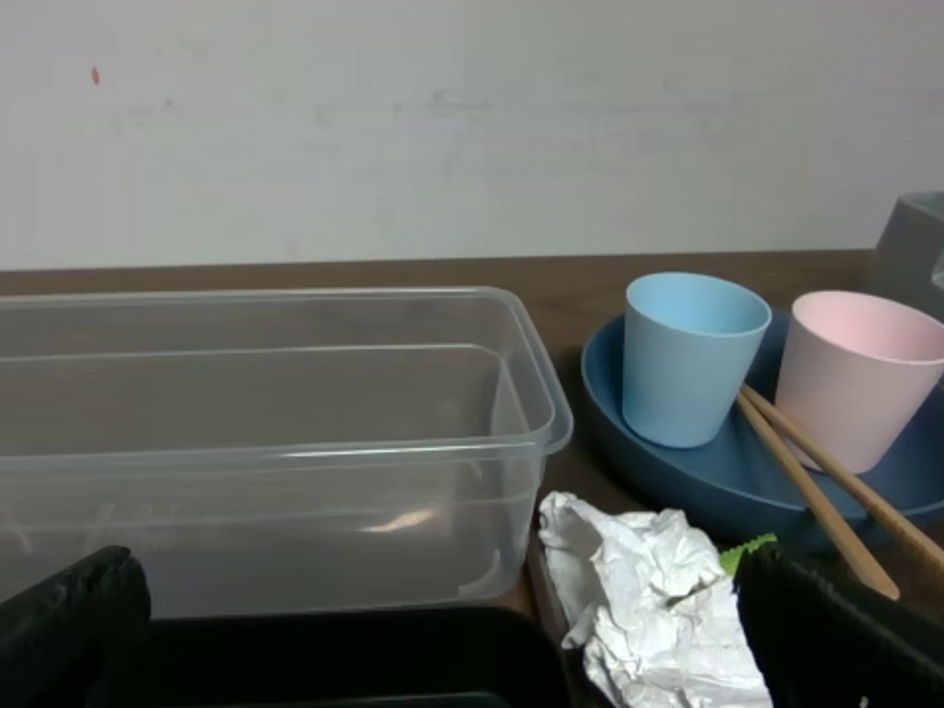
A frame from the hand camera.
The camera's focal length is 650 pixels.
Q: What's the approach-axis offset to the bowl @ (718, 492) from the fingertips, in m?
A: About 0.160 m along the axis.
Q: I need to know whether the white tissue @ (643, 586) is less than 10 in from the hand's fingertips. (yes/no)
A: Yes
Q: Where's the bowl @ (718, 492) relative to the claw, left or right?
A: My answer: right.
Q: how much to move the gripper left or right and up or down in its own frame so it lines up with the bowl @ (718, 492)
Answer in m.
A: The gripper should go 0.125 m right and 0.110 m down.
